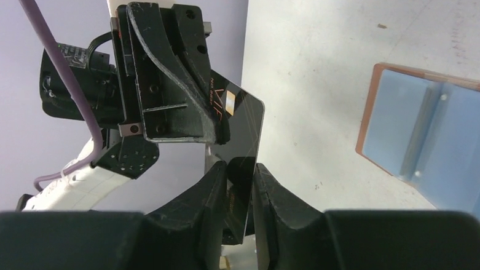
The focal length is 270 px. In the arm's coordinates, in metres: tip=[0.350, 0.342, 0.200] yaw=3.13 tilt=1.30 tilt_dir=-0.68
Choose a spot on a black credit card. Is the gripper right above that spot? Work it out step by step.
Black credit card: at (237, 106)
Where the gripper would land: (459, 138)
Error right in the image ≈ -0.007 m
Error up in the image ≈ 0.033 m
Image right, in the arm's axes = (cos(yaw), sin(yaw)) = (cos(3.13), sin(3.13)) = (-1.000, 0.012)
Image up, in the arm's axes = (-sin(yaw), cos(yaw)) = (-0.012, -1.000)
Move = error right × image right + error up × image up = -0.007 × (-1.000, 0.012) + 0.033 × (-0.012, -1.000) = (0.007, -0.033) m
Goal = tip + move = (0.350, 0.342) + (0.007, -0.033) = (0.357, 0.309) m
Length of the move = √(0.007² + (-0.033)²) = 0.034 m
Lined up (within 0.02 m)? 0.034 ≥ 0.02, so no
